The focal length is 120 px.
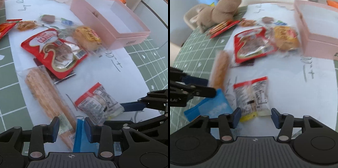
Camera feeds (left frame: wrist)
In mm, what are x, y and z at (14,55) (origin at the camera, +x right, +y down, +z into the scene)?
(-141, -63, 212)

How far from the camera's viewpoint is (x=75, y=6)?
0.313 m

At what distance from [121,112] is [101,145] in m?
0.183

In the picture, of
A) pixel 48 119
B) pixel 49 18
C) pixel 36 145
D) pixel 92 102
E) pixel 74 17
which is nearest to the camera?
pixel 36 145

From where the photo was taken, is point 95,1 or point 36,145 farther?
point 95,1

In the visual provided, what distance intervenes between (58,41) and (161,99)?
8.82 inches

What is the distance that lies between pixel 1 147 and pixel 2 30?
255mm

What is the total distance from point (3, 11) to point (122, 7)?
42.4cm

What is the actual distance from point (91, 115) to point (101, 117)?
0.018 m

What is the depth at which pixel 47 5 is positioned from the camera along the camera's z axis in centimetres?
32.0

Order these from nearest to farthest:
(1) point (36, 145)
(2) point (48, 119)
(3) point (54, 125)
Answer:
(1) point (36, 145) < (3) point (54, 125) < (2) point (48, 119)

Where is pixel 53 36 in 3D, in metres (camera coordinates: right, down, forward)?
(-0.062, -0.102, 0.233)

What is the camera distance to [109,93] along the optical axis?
0.246 meters

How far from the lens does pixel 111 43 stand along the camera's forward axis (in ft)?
0.890

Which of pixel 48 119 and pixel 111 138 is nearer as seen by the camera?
pixel 111 138

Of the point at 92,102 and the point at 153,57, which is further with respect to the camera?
the point at 153,57

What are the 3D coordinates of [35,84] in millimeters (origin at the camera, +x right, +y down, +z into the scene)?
(-73, 0, 171)

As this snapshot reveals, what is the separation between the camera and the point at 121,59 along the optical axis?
30.5 centimetres

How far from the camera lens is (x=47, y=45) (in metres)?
0.217

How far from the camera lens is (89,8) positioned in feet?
0.911

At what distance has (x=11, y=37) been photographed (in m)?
0.226

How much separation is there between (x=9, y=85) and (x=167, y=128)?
0.810 ft

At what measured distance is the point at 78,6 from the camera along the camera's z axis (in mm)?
303
